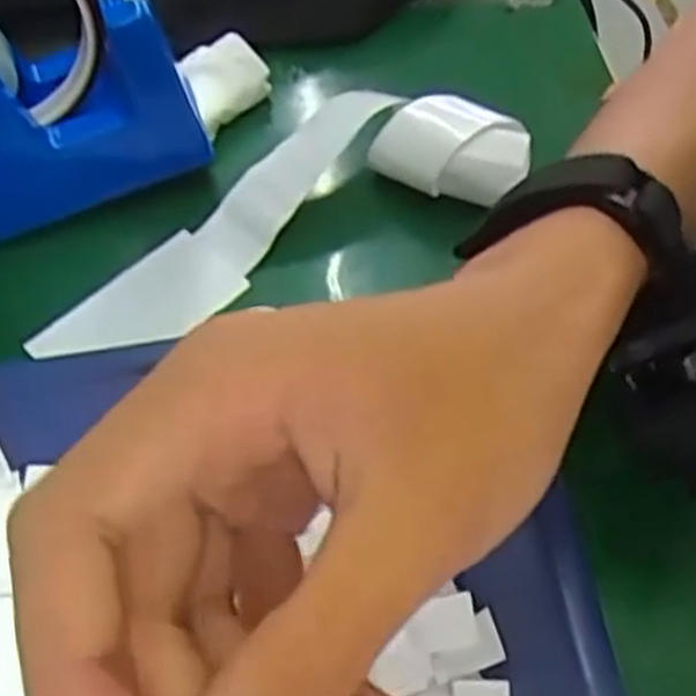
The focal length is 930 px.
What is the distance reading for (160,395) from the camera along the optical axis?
16.0 cm

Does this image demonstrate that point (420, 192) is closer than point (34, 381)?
No

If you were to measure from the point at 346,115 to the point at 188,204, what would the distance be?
7.6 cm

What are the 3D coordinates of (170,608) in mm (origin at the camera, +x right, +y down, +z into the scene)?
(-33, 49, 176)

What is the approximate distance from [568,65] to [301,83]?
15.6cm

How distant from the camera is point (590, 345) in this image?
8.05 inches

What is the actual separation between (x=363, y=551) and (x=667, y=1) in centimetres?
182.1

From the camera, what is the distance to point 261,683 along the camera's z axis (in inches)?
6.14

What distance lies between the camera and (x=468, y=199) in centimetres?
35.3

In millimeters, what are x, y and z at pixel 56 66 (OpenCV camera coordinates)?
(-114, -110, 359)

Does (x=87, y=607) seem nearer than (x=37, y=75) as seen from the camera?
Yes

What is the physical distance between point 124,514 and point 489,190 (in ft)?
0.76

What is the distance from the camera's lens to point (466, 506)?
7.03 inches

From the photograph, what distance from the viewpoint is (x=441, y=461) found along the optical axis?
0.18 meters

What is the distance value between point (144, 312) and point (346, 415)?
0.19 m

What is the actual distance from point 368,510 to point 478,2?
13.92 inches

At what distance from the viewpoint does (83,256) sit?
0.39 meters

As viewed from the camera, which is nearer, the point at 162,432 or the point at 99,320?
the point at 162,432

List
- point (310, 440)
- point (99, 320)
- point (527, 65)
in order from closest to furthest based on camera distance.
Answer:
point (310, 440), point (99, 320), point (527, 65)

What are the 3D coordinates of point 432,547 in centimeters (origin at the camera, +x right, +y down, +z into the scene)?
(1.6, 3.7, 17.3)

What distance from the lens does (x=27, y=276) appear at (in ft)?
1.26

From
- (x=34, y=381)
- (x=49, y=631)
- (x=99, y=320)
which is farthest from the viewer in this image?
(x=99, y=320)

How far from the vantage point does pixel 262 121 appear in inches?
16.09
